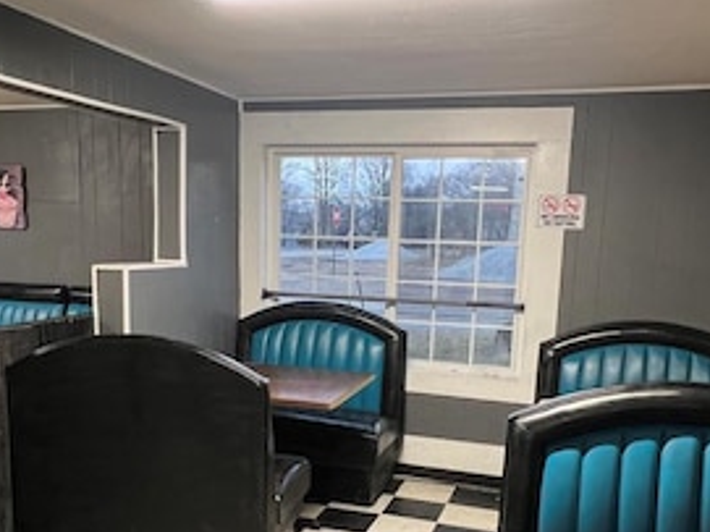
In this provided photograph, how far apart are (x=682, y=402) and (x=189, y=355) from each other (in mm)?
1695

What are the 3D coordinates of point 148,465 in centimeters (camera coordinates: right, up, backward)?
(-82, -79, -273)

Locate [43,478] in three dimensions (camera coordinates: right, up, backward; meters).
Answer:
(-1.30, -0.89, -2.86)

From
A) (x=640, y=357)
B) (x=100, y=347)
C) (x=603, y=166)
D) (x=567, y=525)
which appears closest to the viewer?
(x=567, y=525)

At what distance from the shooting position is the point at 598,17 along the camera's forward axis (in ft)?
9.74

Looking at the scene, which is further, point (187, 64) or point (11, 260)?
point (11, 260)

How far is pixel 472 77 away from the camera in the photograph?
4104mm

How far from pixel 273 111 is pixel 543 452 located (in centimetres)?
359

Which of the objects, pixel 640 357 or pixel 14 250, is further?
pixel 14 250

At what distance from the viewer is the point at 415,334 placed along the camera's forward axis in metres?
4.75

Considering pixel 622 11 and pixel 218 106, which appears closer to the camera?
pixel 622 11

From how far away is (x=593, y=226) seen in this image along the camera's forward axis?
435 centimetres

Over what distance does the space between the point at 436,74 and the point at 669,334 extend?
1.82 metres

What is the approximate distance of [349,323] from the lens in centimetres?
435

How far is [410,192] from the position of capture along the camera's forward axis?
4.74m

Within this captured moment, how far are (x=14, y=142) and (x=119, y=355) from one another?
289 centimetres

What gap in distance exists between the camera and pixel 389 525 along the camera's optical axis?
3.67 meters

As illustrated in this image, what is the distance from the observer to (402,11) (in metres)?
2.90

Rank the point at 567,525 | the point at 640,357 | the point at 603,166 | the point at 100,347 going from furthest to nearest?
the point at 603,166 → the point at 640,357 → the point at 100,347 → the point at 567,525

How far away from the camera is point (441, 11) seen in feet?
9.50

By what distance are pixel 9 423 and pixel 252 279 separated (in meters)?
2.27

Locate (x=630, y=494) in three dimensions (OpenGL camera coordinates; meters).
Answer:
(0.68, -0.57, -1.74)

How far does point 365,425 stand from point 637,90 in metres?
2.44
